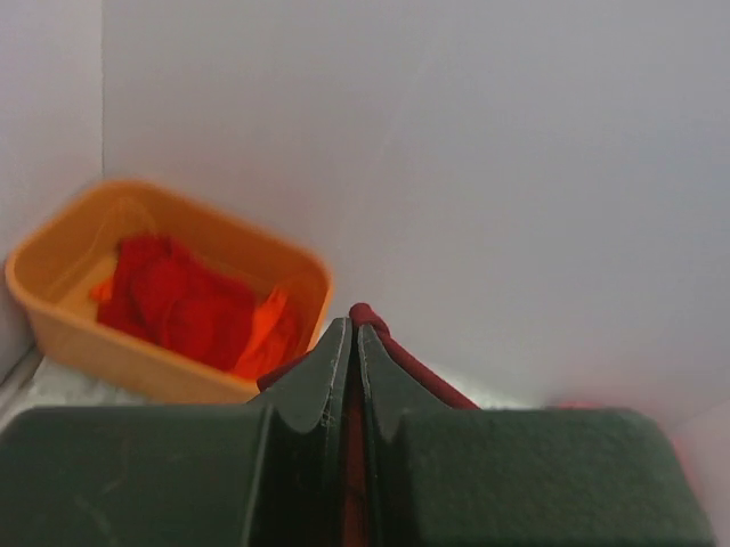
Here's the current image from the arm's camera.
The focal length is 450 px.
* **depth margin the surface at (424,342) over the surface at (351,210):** 165 mm
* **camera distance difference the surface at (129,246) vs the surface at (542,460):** 696 mm
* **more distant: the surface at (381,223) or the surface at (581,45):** the surface at (381,223)
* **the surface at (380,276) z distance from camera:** 763 mm
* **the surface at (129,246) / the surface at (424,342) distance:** 546 mm
